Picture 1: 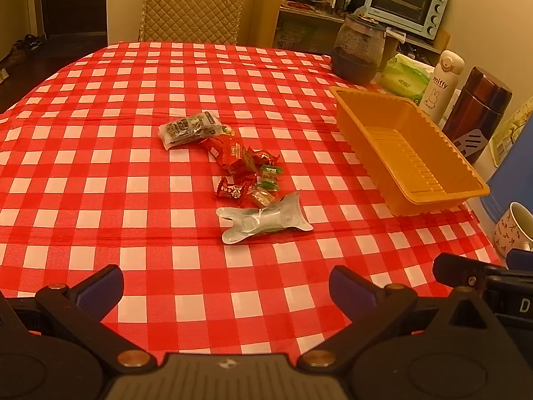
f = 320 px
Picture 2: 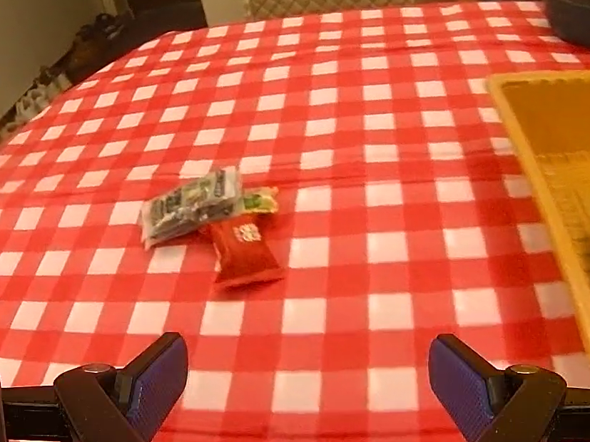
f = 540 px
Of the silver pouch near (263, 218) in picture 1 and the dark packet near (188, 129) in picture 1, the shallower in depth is the silver pouch.
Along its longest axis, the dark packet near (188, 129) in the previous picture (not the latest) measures 8.8 centimetres.
